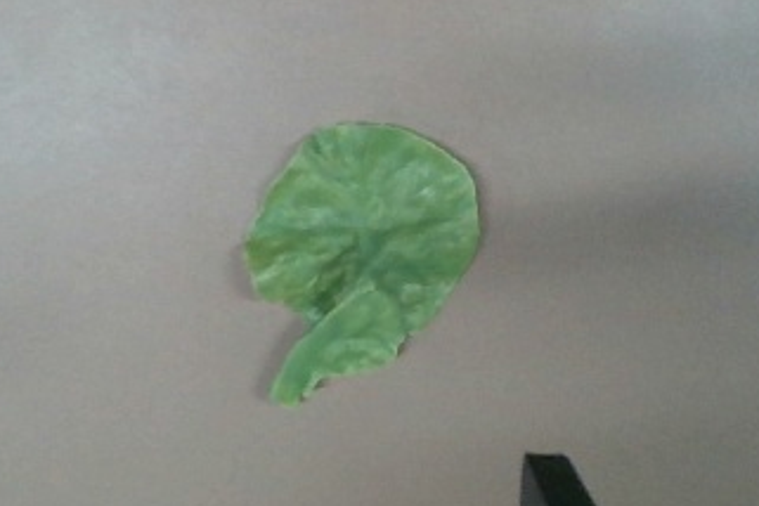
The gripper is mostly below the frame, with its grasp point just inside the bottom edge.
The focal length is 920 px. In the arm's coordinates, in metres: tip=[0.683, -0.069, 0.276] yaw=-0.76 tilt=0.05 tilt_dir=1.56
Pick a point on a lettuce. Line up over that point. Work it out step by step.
Lettuce: at (362, 247)
Spot straight below the gripper: (311, 251)
Gap right in the image ≈ 0.026 m
Gap up in the image ≈ 0.002 m
Image right, in the arm's axes = (cos(yaw), sin(yaw)) = (cos(-0.76), sin(-0.76)) = (0.725, -0.689)
Image up, in the arm's axes = (-sin(yaw), cos(yaw)) = (0.689, 0.725)
Move = gap right · image right + gap up · image up = 0.026 · (0.725, -0.689) + 0.002 · (0.689, 0.725) = (0.020, -0.016) m
Target = tip + move = (0.683, -0.069) + (0.020, -0.016) = (0.703, -0.085) m
Length of the move = √(0.020² + (-0.016)²) = 0.026 m
Lined up already (within 0.02 m)? 0.026 ≥ 0.02, so no
